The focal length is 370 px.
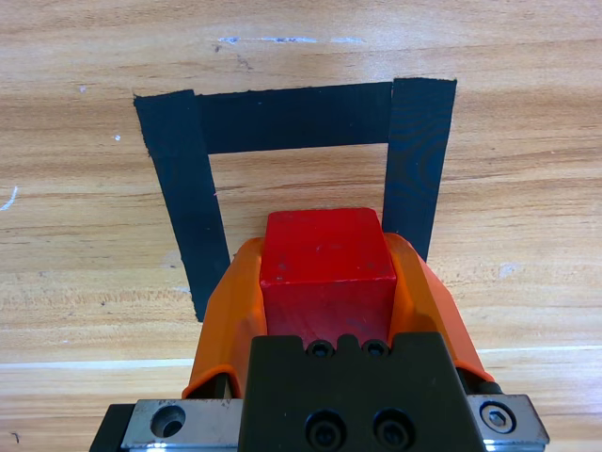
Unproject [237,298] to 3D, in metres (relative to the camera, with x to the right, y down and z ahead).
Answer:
(-0.018, 0.020, 0.105)

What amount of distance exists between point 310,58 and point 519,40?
62mm

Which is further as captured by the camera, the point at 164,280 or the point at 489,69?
the point at 164,280

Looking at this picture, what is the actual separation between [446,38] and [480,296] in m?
0.110

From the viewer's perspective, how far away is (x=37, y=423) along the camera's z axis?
8.84 inches

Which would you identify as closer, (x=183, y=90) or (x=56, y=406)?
(x=183, y=90)

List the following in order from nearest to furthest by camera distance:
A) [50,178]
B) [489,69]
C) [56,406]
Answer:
[489,69] → [50,178] → [56,406]

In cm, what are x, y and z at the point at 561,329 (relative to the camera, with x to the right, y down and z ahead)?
(12.6, 4.8, 17.6)

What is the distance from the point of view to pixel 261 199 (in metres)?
0.138

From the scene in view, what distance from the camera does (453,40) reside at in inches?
4.28

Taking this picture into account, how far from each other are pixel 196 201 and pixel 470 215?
105 millimetres

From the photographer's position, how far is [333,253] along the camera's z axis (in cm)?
11.9

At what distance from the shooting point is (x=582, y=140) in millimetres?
125

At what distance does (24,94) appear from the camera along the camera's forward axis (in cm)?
11.8

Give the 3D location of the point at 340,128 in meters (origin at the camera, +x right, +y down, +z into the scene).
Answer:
(0.013, -0.033, 0.123)

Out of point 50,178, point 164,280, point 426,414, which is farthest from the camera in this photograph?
point 164,280

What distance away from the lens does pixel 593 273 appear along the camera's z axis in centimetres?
15.7

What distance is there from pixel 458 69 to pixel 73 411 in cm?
26.4

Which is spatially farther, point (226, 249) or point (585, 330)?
point (585, 330)

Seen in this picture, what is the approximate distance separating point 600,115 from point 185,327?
7.25 inches

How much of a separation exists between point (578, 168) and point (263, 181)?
0.113 metres

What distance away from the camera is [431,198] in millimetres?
138

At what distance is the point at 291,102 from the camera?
0.119 meters
